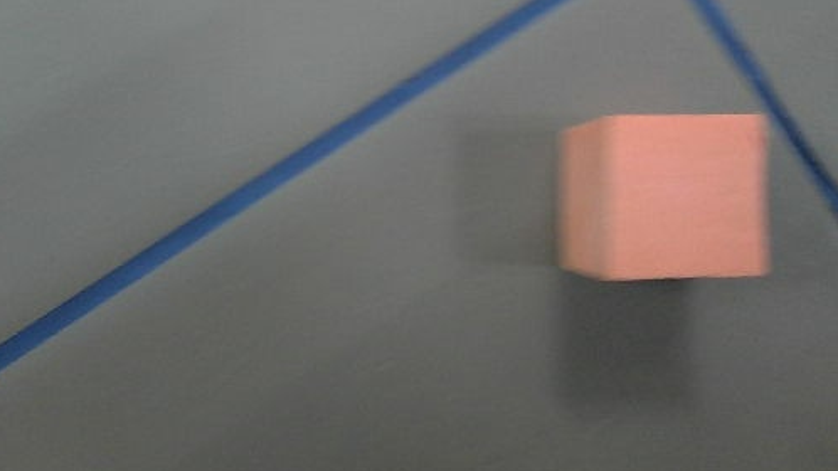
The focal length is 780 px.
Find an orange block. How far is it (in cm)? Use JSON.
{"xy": [662, 190], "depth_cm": 27.9}
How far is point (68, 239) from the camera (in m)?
0.312
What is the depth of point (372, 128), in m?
0.322
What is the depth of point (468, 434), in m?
0.316
